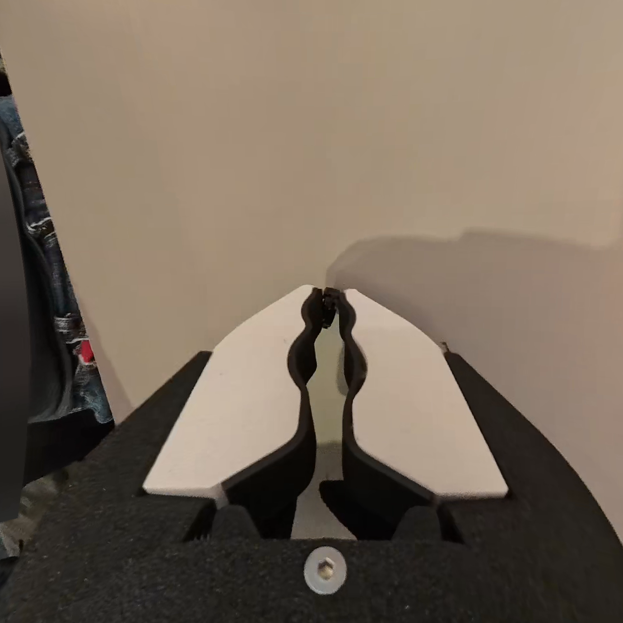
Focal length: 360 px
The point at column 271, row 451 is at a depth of 0.07 metres.
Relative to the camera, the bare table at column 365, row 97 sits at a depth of 0.12 metres.
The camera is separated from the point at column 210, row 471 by 0.07 metres.
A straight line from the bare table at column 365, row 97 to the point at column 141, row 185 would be 0.14 metres long.
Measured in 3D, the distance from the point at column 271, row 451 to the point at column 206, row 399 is 0.02 metres.
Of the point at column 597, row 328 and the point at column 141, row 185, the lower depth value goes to the point at column 597, row 328.
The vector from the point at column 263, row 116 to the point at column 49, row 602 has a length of 0.15 metres.
